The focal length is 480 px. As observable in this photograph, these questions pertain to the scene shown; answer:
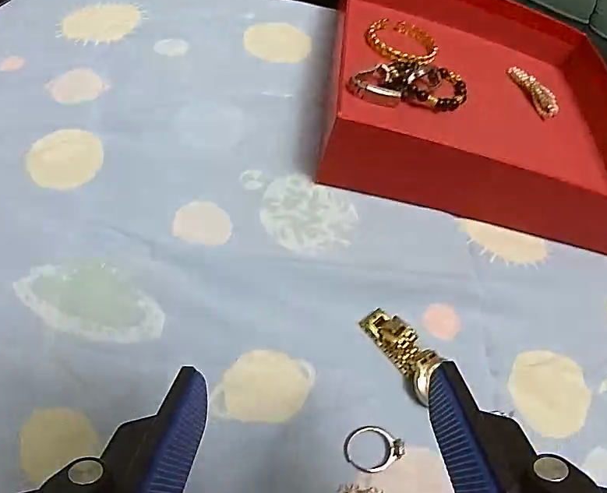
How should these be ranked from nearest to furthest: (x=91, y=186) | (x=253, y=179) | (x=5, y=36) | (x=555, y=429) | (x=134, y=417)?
(x=134, y=417)
(x=555, y=429)
(x=91, y=186)
(x=253, y=179)
(x=5, y=36)

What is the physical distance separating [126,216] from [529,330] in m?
0.216

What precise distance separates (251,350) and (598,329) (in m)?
0.201

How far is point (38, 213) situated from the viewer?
21.6 centimetres

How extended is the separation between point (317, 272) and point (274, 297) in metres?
0.026

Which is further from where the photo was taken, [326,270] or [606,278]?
[606,278]

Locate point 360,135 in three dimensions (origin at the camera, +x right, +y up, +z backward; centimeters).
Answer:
(2.7, 5.3, -22.7)

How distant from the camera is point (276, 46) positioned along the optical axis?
0.329m

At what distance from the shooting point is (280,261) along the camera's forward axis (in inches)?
9.03

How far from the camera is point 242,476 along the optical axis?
0.171 metres

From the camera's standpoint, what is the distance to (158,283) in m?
0.210

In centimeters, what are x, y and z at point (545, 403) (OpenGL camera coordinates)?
(12.2, -7.9, -21.2)

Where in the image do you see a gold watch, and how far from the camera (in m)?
(399, 348), 0.213 m

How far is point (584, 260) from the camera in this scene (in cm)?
27.4

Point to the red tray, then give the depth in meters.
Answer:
[496,181], 0.241 meters

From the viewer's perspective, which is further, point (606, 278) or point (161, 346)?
point (606, 278)

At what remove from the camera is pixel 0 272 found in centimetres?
19.5

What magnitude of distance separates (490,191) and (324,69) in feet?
0.488

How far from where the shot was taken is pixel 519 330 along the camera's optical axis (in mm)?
233

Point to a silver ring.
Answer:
(374, 449)
